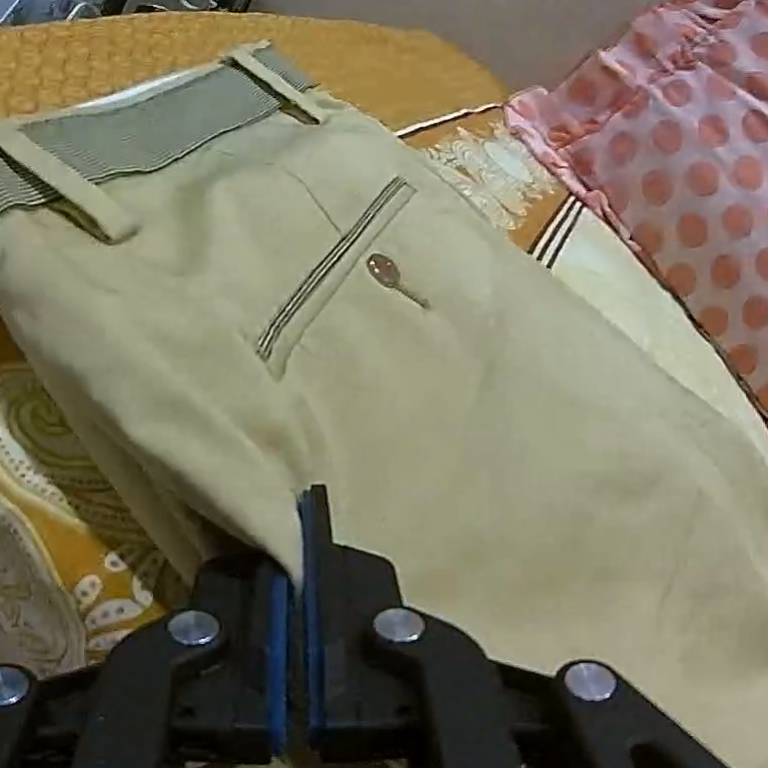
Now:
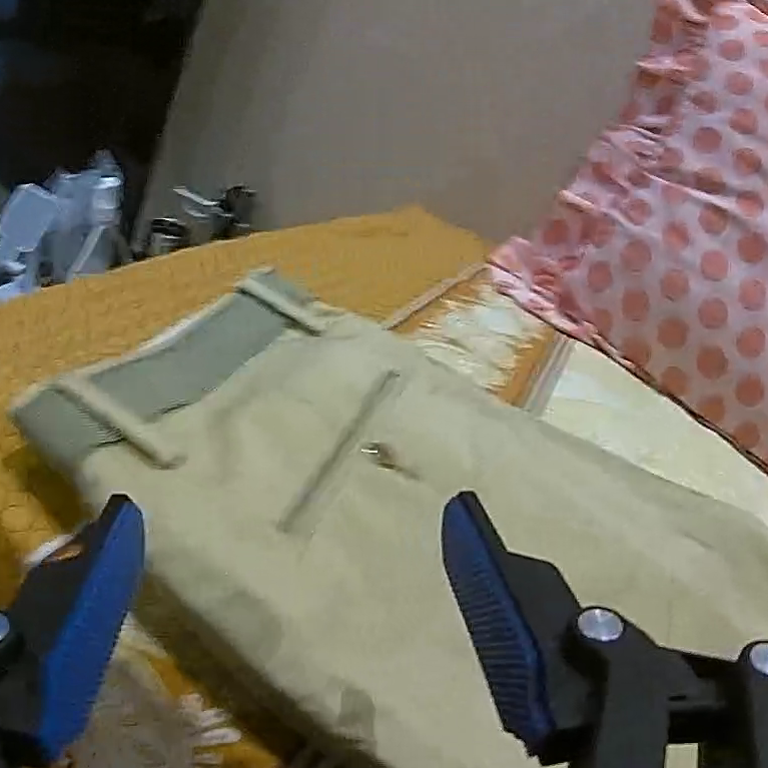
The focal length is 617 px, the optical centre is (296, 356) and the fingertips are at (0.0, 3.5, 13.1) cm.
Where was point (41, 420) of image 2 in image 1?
out of view
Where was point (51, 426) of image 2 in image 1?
out of view
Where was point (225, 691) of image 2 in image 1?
[145, 564]
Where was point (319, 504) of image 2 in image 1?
[309, 319]
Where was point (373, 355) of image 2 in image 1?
[382, 158]
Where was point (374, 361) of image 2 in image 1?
[383, 164]
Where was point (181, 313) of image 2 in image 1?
[151, 73]
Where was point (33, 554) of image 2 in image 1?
out of view
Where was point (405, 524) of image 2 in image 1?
[411, 364]
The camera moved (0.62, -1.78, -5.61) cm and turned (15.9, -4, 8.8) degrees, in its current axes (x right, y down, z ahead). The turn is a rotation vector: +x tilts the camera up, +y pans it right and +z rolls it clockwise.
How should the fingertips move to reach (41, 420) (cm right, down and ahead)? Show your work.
Match in image 1: out of view, so can't triangulate
Estimated depth ~ 18.7 cm
Right of the camera ~ -8.3 cm
Down from the camera ~ 2.1 cm
From the fingertips = (right, down, depth) - fingertips = (-8.3, 2.1, 18.7) - (0.0, 3.5, 13.1) = (-8.3, -1.4, 5.6) cm
Between the fingers? no
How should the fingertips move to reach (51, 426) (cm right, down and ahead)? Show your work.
Match in image 1: out of view, so can't triangulate
Estimated depth ~ 18.7 cm
Right of the camera ~ -7.9 cm
Down from the camera ~ 2.3 cm
From the fingertips = (right, down, depth) - fingertips = (-7.9, 2.3, 18.7) - (0.0, 3.5, 13.1) = (-7.9, -1.2, 5.6) cm
Between the fingers? no
